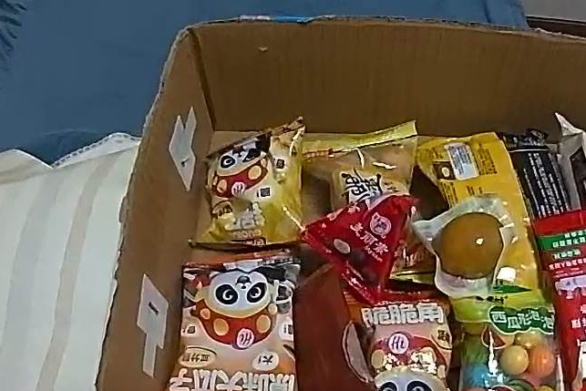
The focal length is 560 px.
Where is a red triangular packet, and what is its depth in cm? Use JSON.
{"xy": [363, 243], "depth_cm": 31.1}
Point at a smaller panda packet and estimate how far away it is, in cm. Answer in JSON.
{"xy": [404, 357], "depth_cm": 29.8}
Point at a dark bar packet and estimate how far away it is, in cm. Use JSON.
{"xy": [540, 184], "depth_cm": 34.8}
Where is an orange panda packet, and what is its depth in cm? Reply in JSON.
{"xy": [237, 339], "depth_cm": 32.8}
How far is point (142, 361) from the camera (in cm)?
29.2
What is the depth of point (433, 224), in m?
0.343
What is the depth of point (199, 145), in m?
0.394
